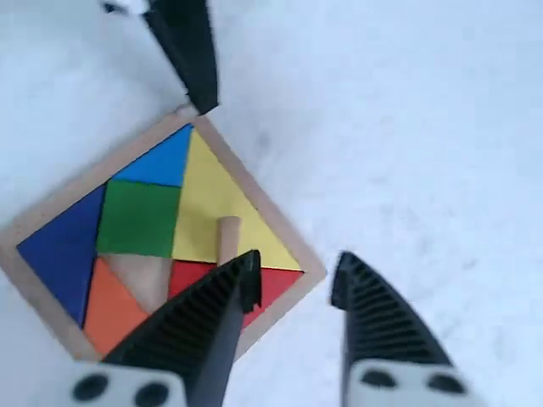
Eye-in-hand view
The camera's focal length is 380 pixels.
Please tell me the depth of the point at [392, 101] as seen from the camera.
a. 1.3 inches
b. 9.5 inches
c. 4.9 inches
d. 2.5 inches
b
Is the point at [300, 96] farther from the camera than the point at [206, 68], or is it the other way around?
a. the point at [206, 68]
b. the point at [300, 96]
b
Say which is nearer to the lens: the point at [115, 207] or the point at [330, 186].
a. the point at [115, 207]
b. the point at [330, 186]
a
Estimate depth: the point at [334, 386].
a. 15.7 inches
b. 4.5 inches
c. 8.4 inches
c
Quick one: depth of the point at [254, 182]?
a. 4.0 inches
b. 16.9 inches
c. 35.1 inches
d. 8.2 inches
d
